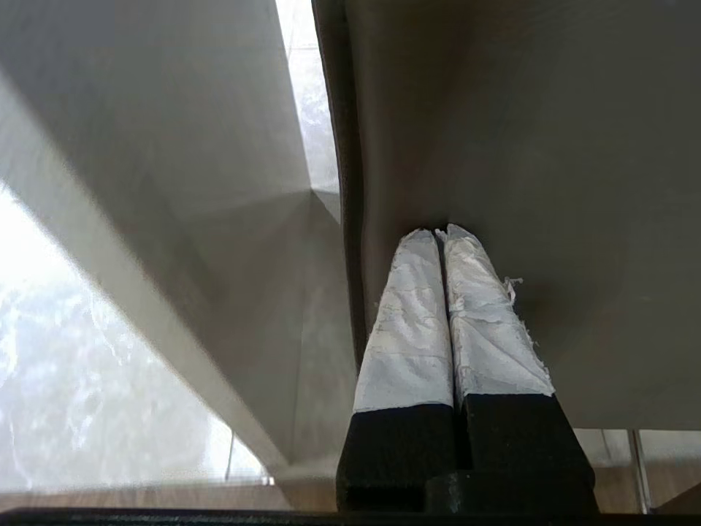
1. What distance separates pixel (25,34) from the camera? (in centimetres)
22.8 centimetres
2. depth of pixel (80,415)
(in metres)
0.856 metres
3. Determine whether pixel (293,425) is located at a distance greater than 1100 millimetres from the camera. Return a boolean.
false
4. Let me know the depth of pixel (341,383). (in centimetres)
86.3 centimetres
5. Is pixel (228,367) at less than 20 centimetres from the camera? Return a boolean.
false
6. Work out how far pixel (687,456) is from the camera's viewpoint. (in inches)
29.2 inches
